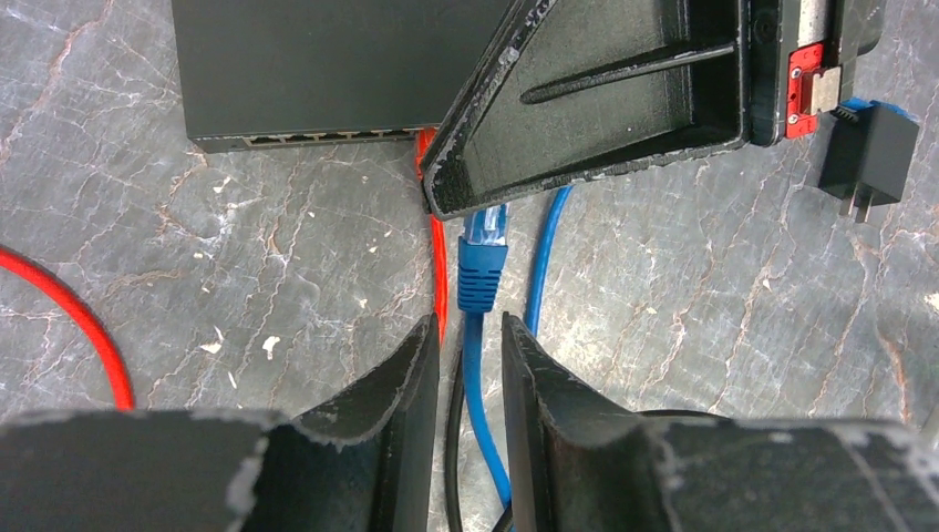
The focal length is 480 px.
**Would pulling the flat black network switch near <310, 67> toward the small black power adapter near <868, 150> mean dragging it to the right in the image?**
yes

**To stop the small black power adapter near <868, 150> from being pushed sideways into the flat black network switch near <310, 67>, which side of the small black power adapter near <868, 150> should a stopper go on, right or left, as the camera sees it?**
left

